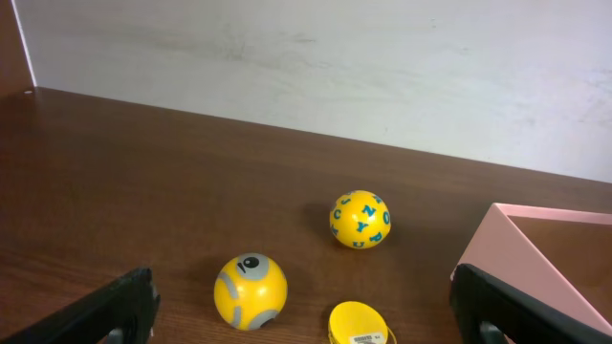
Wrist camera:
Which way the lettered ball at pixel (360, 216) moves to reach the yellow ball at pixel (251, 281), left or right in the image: left.
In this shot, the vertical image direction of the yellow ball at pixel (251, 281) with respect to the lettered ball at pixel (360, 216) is down.
